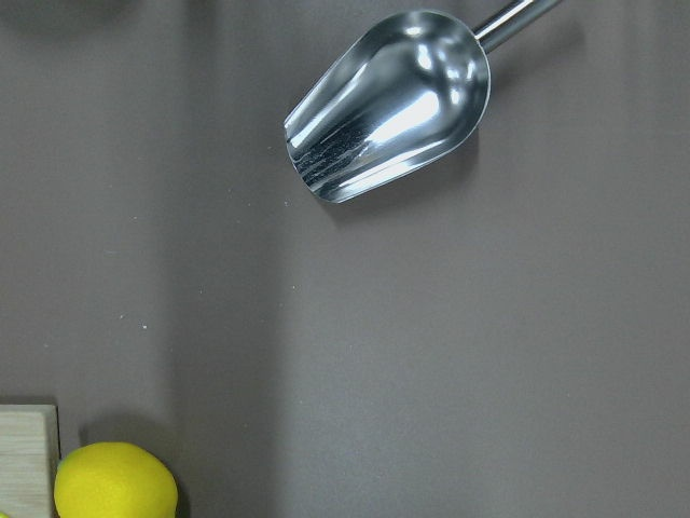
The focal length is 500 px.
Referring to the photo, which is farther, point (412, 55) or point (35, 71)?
point (35, 71)

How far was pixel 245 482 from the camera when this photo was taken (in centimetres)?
38.4

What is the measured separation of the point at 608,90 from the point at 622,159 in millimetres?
51

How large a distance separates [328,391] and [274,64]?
24.8 centimetres

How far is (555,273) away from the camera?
36.7 cm

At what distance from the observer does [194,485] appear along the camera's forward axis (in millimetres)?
386

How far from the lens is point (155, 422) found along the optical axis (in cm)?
38.5

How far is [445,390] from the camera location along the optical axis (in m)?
0.374

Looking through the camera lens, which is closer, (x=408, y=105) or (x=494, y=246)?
(x=408, y=105)

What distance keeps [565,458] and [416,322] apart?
15.1 cm

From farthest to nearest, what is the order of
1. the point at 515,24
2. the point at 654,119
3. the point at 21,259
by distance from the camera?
the point at 21,259
the point at 654,119
the point at 515,24

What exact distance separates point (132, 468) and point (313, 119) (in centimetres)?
27.3

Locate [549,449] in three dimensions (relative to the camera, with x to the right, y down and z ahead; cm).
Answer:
(15.2, 14.4, 37.3)

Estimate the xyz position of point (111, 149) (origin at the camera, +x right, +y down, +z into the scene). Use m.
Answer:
(-0.178, -0.082, 0.378)

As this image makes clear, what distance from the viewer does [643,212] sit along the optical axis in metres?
0.362

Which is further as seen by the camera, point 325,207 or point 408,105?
point 325,207

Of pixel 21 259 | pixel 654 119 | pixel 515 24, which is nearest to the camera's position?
pixel 515 24

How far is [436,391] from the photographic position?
14.76 inches

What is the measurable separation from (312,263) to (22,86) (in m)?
0.260

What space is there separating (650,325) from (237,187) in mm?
322

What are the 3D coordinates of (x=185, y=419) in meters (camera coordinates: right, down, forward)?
(-0.124, 0.125, 0.384)

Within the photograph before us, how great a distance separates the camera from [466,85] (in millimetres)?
331

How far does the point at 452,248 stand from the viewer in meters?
0.370
